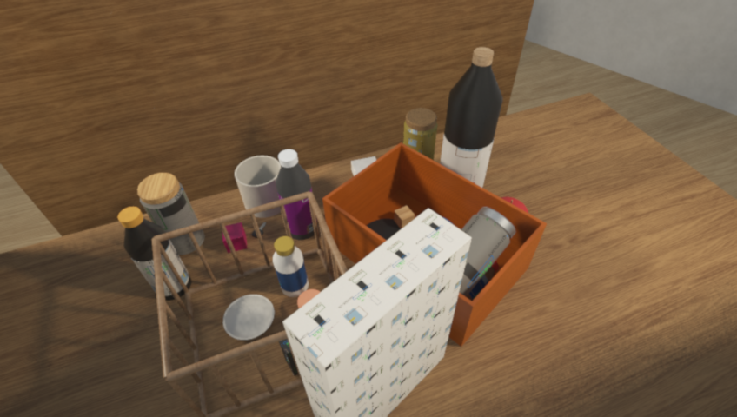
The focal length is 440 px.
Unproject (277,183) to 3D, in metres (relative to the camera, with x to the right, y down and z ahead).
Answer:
(-0.153, -0.042, 0.740)

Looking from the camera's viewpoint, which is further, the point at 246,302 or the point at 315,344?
the point at 246,302

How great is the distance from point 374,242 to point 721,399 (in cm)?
53.6

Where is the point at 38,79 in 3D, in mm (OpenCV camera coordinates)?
(-692, -271, 921)

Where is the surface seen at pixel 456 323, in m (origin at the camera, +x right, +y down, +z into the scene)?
(0.130, 0.169, 0.645)

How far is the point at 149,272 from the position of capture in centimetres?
68.3

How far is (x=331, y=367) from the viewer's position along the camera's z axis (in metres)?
0.372

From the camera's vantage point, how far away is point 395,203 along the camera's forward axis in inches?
34.70

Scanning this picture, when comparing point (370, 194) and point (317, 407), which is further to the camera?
point (370, 194)

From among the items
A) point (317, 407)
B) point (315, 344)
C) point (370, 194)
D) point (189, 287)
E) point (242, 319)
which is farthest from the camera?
point (370, 194)

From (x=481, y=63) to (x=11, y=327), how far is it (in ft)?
2.829

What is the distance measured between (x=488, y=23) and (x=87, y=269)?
45.45 inches

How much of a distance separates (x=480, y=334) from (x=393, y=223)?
26.1 centimetres

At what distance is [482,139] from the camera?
2.432 ft

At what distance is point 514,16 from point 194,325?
1.161 meters

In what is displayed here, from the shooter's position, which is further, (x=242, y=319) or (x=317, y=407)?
(x=242, y=319)

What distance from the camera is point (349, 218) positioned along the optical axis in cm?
70.2

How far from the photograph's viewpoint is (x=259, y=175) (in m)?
0.897

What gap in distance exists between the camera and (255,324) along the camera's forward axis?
705 millimetres

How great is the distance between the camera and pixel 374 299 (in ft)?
1.331

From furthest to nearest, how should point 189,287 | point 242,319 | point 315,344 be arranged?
point 189,287
point 242,319
point 315,344

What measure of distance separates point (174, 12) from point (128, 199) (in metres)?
0.535

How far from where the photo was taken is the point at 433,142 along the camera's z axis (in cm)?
86.4
